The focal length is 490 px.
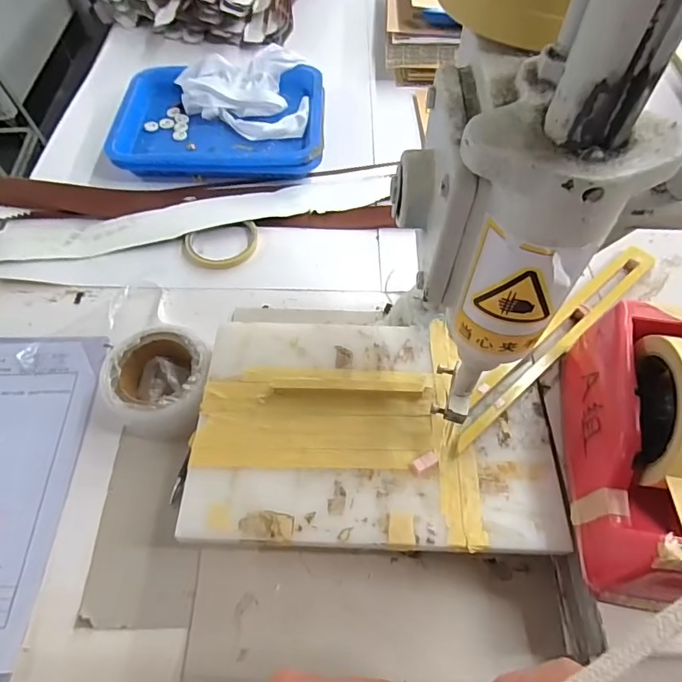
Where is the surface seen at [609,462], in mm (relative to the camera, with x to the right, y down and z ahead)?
(186, 84, 339)

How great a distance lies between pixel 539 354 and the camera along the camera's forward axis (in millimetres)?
452

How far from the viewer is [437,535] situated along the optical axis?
0.368m

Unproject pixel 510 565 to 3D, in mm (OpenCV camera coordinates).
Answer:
(143, 190, 413)

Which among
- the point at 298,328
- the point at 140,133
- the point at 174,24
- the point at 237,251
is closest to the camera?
the point at 298,328

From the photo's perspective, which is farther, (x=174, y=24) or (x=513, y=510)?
(x=174, y=24)

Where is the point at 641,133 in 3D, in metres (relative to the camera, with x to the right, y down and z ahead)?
(0.120, -0.083, 0.194)

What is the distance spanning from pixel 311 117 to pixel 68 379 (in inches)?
17.91

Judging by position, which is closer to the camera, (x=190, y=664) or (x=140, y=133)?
(x=190, y=664)

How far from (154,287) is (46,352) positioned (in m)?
0.129

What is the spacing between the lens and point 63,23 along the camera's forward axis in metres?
1.831

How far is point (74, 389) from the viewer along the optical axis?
495 millimetres

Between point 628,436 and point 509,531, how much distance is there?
11.1cm

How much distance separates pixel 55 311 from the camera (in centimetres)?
54.2

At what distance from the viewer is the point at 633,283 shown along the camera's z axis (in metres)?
0.494

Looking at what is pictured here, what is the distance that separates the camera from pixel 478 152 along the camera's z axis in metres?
0.194

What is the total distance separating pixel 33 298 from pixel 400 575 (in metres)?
0.486

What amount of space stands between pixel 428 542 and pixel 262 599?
146mm

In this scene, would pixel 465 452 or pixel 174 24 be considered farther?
pixel 174 24

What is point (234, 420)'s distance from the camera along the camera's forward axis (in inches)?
16.40

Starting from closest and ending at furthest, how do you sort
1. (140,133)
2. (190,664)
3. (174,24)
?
(190,664) < (140,133) < (174,24)

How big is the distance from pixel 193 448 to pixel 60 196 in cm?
41.5

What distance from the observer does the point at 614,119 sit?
0.177m
